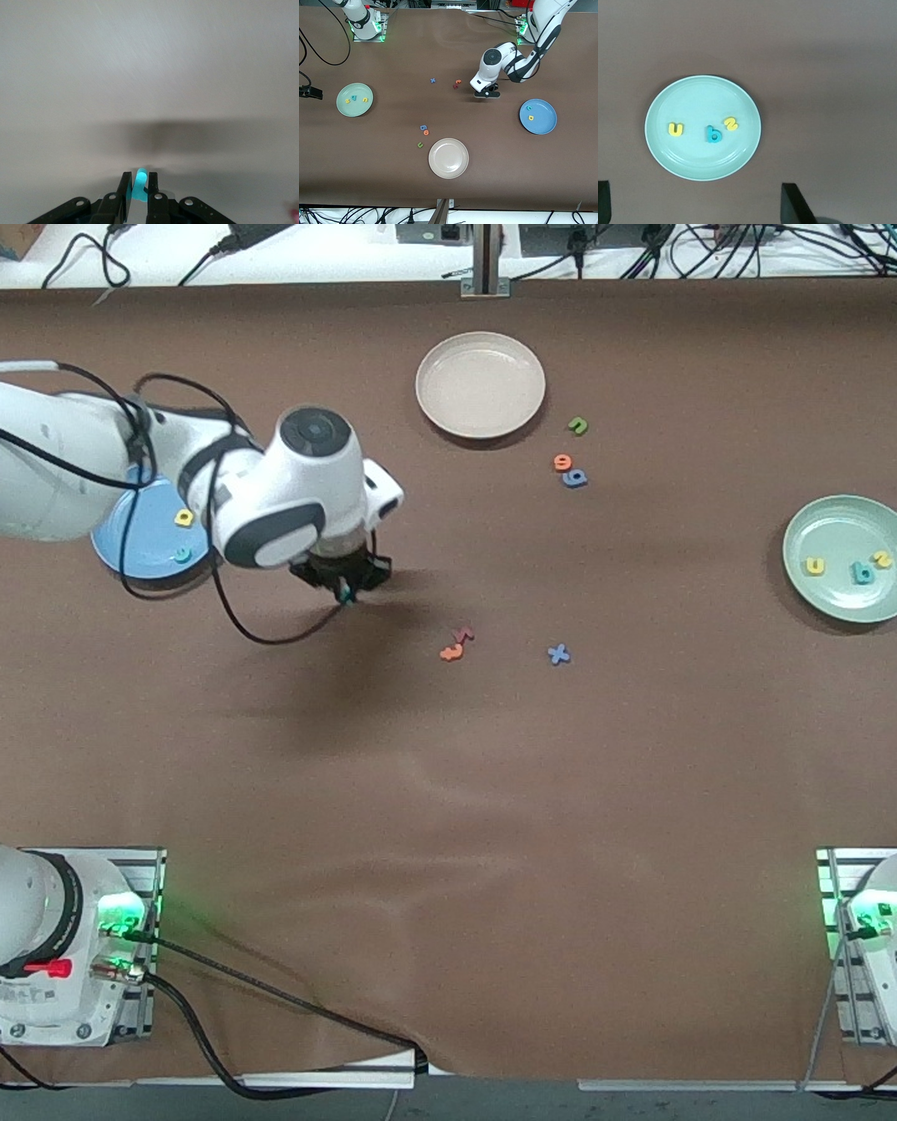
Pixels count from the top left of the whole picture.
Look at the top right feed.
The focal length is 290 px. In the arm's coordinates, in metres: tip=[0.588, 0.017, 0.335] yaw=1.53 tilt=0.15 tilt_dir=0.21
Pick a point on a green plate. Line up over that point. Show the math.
Green plate: at (701, 90)
Going straight down, the gripper lands at: (701, 67)
Offset right in the image ≈ -0.001 m
Offset up in the image ≈ -0.040 m
Image right, in the arm's axes = (cos(yaw), sin(yaw)) = (cos(1.53), sin(1.53)) = (0.041, 0.999)
Image up, in the arm's axes = (-sin(yaw), cos(yaw)) = (-0.999, 0.041)
Move = offset right × image right + offset up × image up = -0.001 × (0.041, 0.999) + (-0.040) × (-0.999, 0.041) = (0.040, -0.003) m
Goal = tip + move = (0.588, 0.017) + (0.040, -0.003) = (0.628, 0.014) m
Distance to move = √(0.040² + (-0.003)²) = 0.040 m
Lined up before the move (within 0.02 m)? 0.040 ≥ 0.02, so no
